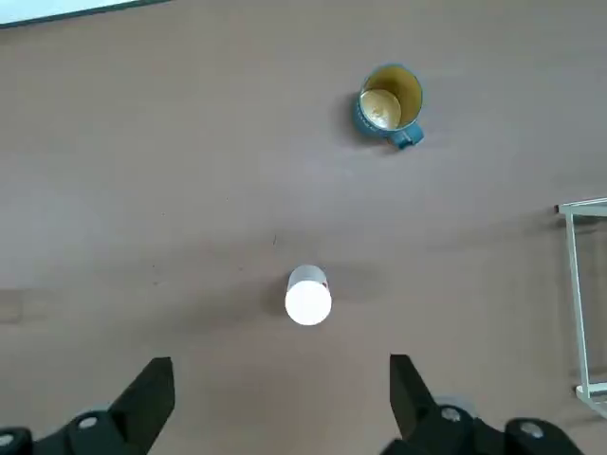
What's the z-distance of the spot at (106, 49) from the camera?
The camera sees the spot at (106, 49) at a depth of 543 mm.
Next, the distance between the spot at (406, 134) and the spot at (228, 172).
Straight-line distance, the spot at (406, 134) to the spot at (228, 172): 263 mm.
How far away does the spot at (442, 373) sit from the point where this was shot?
Along the camera's viewing axis, the spot at (442, 373) is 576 mm out.
